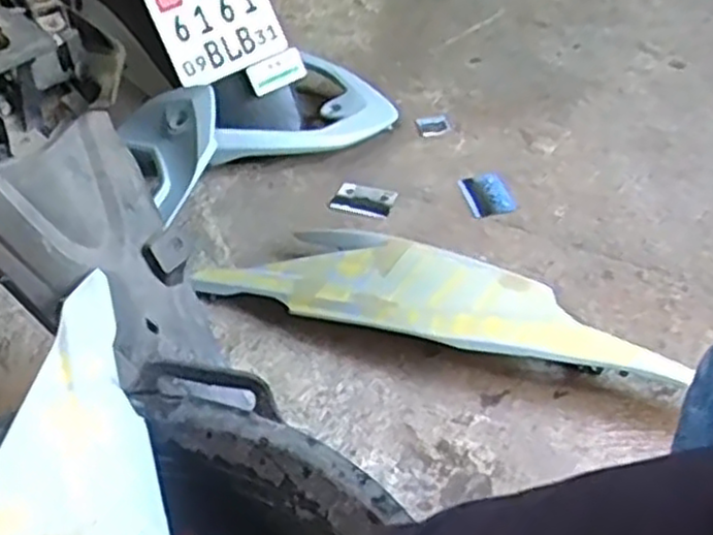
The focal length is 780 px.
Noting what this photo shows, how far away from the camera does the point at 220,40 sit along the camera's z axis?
113.6cm

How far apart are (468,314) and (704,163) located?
0.540 meters

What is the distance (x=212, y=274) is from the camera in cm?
100.7

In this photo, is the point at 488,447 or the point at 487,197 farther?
the point at 487,197

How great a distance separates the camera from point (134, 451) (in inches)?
21.39

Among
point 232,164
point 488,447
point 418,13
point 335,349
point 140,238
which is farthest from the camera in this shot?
point 418,13

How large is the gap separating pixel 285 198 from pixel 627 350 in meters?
0.518

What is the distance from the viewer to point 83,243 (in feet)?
2.252

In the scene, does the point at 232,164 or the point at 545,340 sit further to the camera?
the point at 232,164

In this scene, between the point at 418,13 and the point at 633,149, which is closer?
the point at 633,149

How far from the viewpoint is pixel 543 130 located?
1.214 metres

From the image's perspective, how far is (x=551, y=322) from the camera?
2.811 feet

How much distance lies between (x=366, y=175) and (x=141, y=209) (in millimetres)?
493

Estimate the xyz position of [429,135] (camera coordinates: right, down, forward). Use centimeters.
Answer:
(11.4, -20.6, 123.5)

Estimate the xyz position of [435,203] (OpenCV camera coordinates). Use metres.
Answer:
(0.112, -0.090, 1.114)

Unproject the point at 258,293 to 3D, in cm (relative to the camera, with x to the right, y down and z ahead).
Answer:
(-12.3, 3.3, 96.1)

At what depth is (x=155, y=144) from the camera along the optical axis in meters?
1.092

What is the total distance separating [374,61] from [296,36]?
0.212m

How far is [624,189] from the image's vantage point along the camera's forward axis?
1123 millimetres

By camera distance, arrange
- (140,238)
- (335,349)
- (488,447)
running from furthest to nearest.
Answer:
1. (335,349)
2. (488,447)
3. (140,238)

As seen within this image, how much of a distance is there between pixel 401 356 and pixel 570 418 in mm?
200

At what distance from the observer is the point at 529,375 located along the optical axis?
0.902 metres

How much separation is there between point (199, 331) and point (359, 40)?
0.778 m
